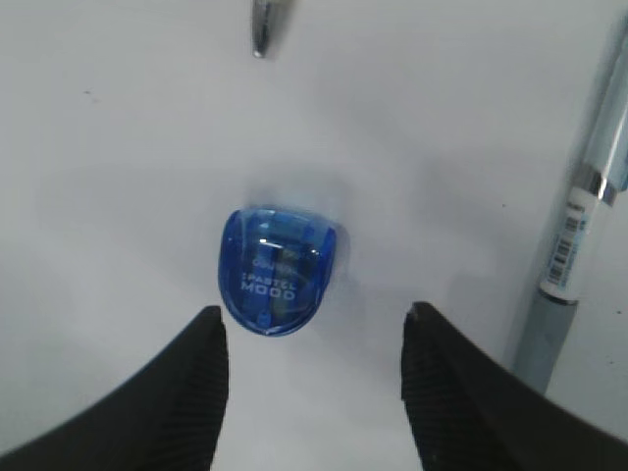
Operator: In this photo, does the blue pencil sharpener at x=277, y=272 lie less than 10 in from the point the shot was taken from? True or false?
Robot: true
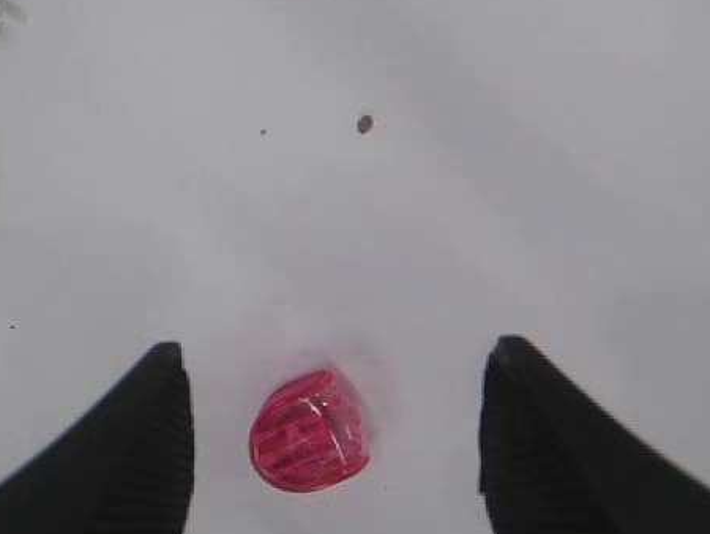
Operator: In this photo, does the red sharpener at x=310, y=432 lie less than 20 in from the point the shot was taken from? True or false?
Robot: true
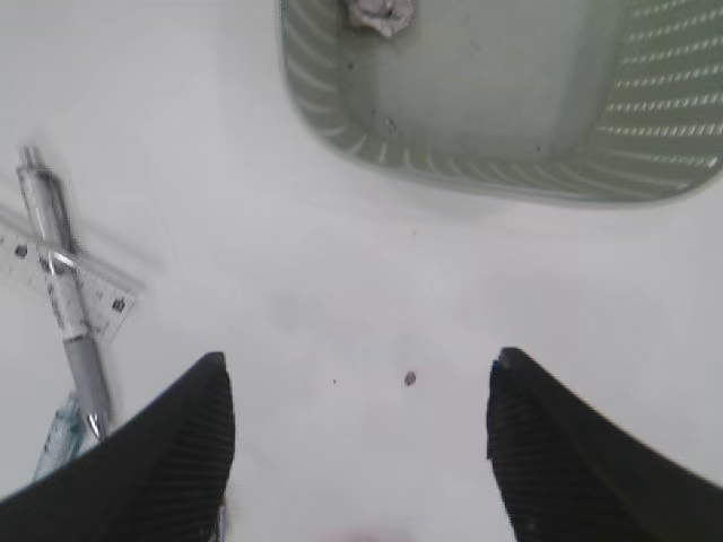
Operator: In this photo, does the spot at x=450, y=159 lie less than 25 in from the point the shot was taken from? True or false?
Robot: true
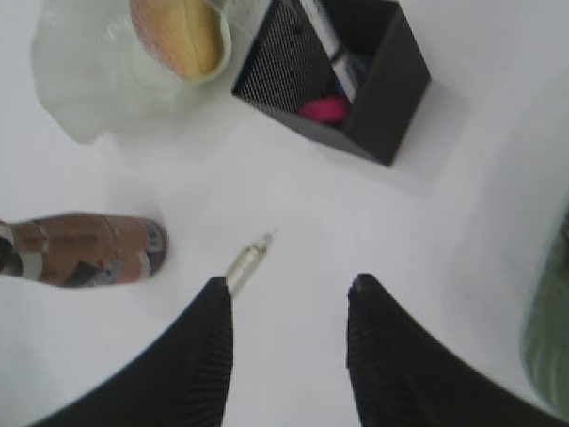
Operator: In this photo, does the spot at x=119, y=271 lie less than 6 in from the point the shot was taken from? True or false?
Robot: false
